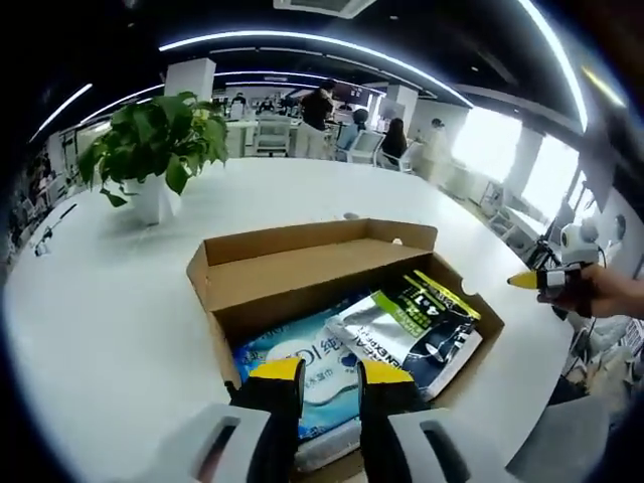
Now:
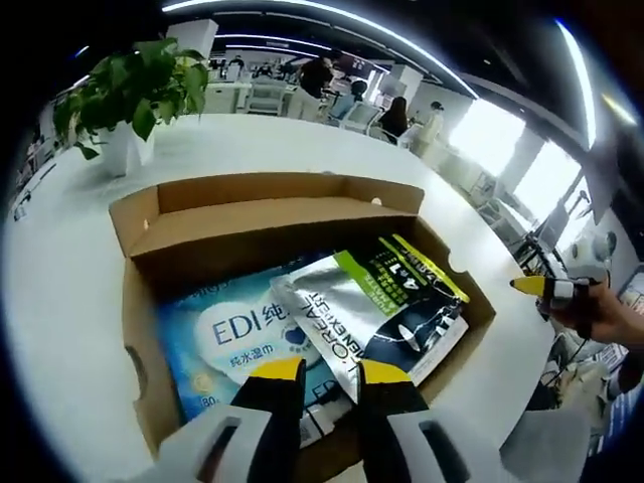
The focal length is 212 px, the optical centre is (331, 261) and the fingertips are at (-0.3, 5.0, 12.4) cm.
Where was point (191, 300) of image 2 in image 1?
[261, 341]
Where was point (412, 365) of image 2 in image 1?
[436, 375]
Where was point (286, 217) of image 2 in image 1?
[331, 268]
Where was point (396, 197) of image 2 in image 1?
[414, 237]
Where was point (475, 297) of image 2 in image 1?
[485, 313]
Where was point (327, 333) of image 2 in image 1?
[373, 356]
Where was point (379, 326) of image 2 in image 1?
[411, 346]
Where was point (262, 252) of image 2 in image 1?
[314, 298]
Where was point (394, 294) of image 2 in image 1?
[420, 320]
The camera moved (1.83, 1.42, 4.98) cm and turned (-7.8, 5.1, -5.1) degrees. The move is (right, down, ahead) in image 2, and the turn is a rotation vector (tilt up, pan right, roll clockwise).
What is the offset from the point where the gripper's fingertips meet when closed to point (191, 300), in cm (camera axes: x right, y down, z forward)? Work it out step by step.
In image 1: (261, 341)
Lens distortion: too large to triangulate
Depth: about 13.7 cm
Right of the camera: about -10.9 cm
Down from the camera: about 3.0 cm
From the fingertips = (right, down, depth) - fingertips = (-10.9, 3.0, 13.7) - (-0.3, 5.0, 12.4) = (-10.6, -2.0, 1.3) cm
Between the fingers? no
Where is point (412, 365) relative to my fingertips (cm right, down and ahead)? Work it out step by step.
In image 1: (436, 375)
Lens distortion: too large to triangulate
Depth: about 13.2 cm
Right of the camera: about 5.8 cm
Down from the camera: about 7.5 cm
From the fingertips = (right, down, depth) - fingertips = (5.8, 7.5, 13.2) - (-0.3, 5.0, 12.4) = (6.1, 2.5, 0.8) cm
Between the fingers? no
